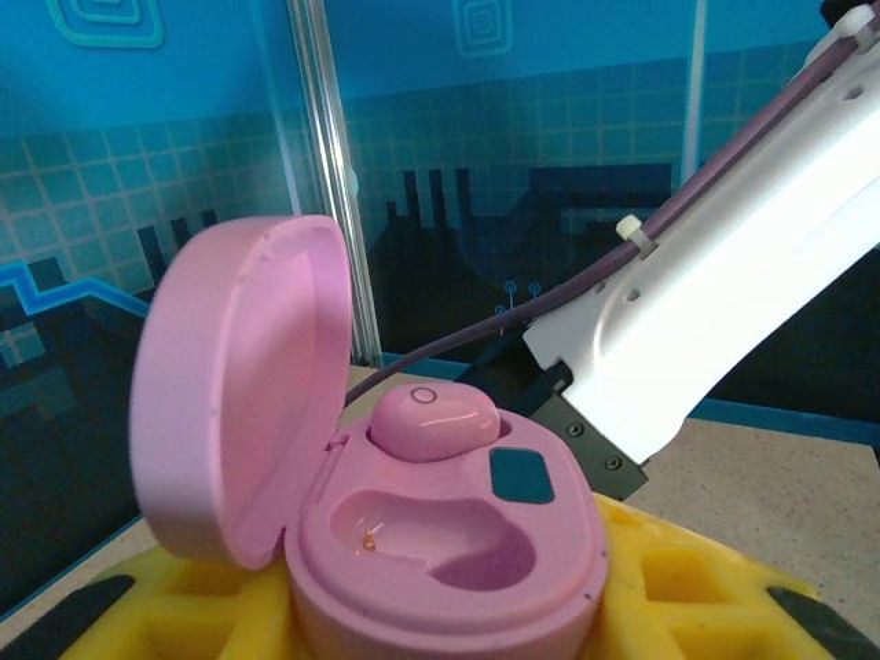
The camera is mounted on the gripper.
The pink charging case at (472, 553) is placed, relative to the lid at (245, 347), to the right in this shot.
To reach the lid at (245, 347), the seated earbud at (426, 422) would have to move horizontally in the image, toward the left.
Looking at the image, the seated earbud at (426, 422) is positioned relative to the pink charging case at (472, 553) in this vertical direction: up.
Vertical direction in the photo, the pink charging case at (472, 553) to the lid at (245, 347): up.
